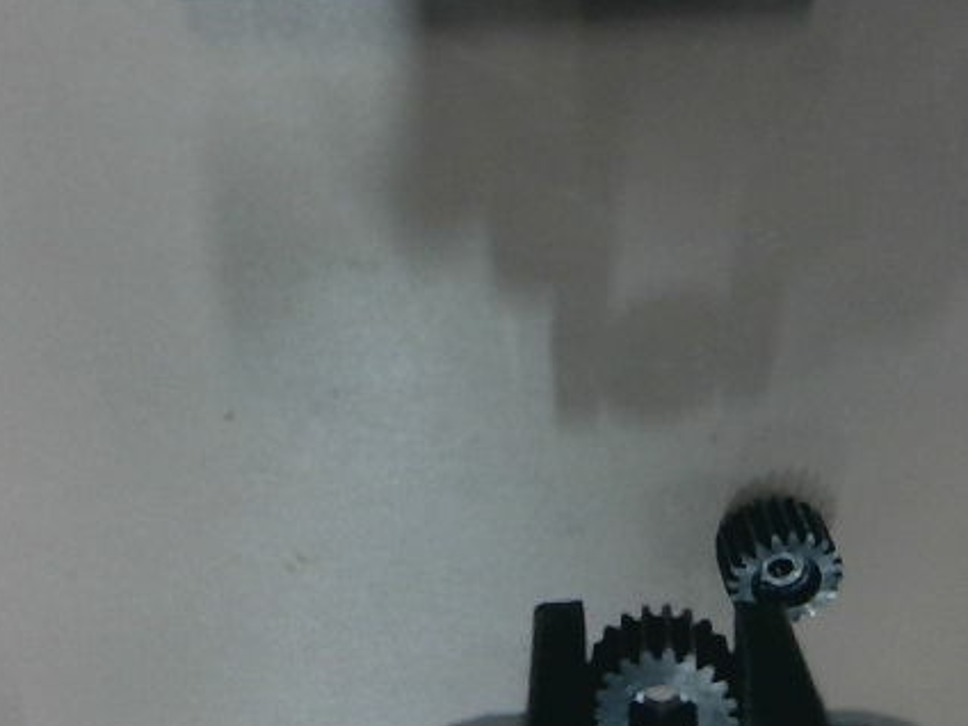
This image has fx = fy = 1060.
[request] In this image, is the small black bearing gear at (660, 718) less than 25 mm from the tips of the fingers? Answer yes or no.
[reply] yes
